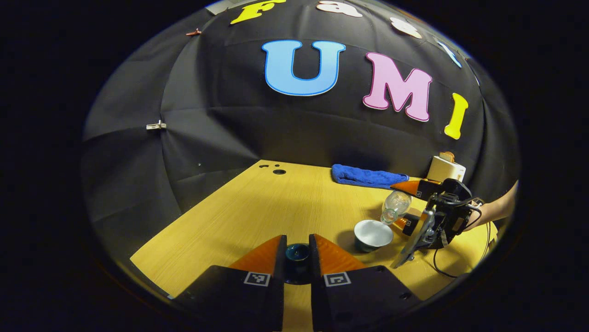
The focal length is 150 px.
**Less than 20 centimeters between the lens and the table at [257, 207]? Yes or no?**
no

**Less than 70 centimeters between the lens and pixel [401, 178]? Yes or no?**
yes

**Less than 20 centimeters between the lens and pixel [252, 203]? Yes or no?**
no

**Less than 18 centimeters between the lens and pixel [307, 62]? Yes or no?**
no

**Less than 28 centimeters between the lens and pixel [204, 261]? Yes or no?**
yes

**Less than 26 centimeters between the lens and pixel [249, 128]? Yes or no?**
no

